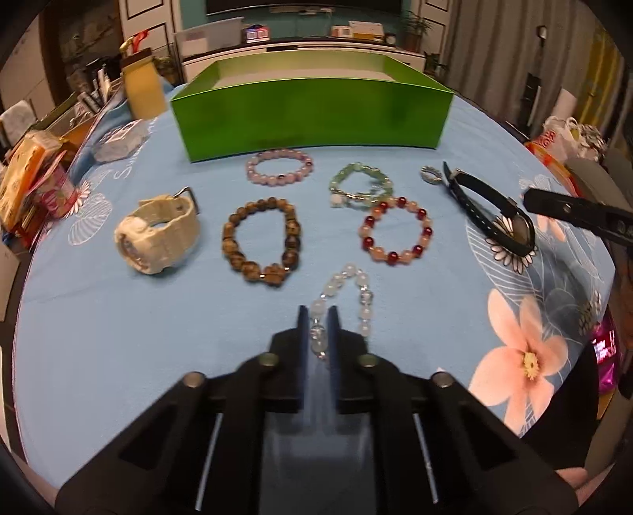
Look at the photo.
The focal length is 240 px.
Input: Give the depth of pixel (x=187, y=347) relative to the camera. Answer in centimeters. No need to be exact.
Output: roughly 12 cm
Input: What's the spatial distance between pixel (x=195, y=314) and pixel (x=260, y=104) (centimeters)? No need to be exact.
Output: roughly 17 cm
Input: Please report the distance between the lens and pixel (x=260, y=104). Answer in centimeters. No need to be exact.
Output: roughly 18 cm
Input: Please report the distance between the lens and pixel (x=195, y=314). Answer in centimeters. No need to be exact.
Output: roughly 13 cm
